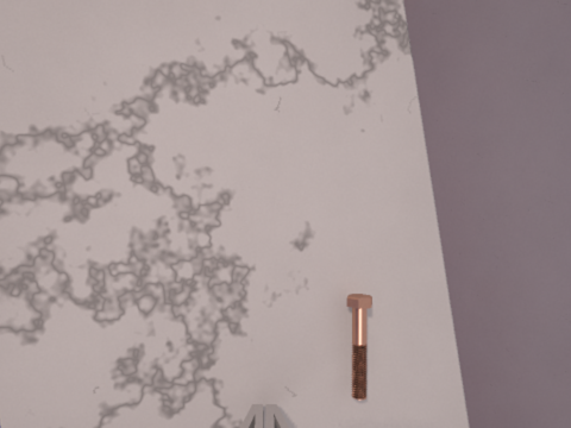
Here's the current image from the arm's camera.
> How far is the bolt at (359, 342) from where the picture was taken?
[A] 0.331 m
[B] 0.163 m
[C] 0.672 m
B
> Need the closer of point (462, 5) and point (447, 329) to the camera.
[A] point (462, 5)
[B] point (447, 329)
B
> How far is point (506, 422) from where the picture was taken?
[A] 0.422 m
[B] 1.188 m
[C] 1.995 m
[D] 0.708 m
A
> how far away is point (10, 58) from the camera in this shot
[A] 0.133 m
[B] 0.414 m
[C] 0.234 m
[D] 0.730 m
A
